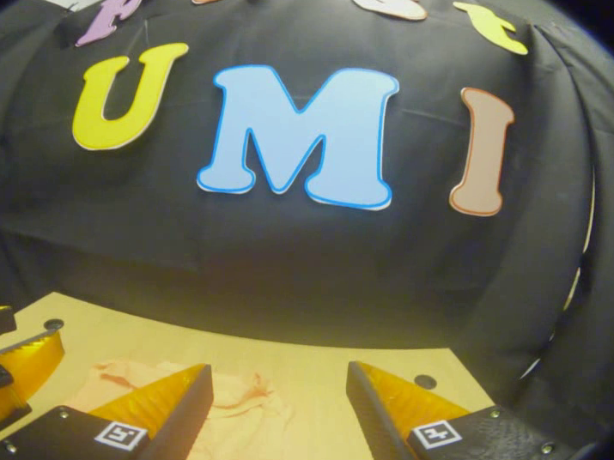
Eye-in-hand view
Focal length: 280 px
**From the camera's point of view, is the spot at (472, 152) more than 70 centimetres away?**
Nope

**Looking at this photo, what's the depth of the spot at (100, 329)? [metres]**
Around 0.439 metres.

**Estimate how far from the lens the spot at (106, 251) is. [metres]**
It's about 0.488 metres away.

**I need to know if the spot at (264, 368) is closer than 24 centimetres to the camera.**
Nope

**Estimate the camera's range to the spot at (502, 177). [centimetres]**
That's 46.6 centimetres.

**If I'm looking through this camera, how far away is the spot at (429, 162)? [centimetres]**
Approximately 46.2 centimetres.

